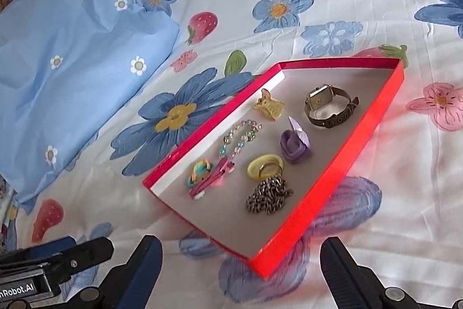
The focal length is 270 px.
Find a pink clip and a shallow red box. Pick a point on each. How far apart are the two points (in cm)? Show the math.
Pink clip: at (224, 166), depth ≈ 29.4 cm
Shallow red box: at (229, 215), depth ≈ 25.2 cm
Difference across the image ≈ 4.6 cm
Depth difference = 29.4 − 25.2 = 4.2 cm
Straight-line distance = √(difference across the image² + depth difference²) = √(4.6² + 4.2²) = 6.2 cm
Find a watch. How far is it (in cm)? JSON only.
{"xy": [320, 97], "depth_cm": 31.0}
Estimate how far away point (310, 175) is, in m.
0.240
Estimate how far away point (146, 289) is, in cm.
9.0
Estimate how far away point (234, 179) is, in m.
0.290
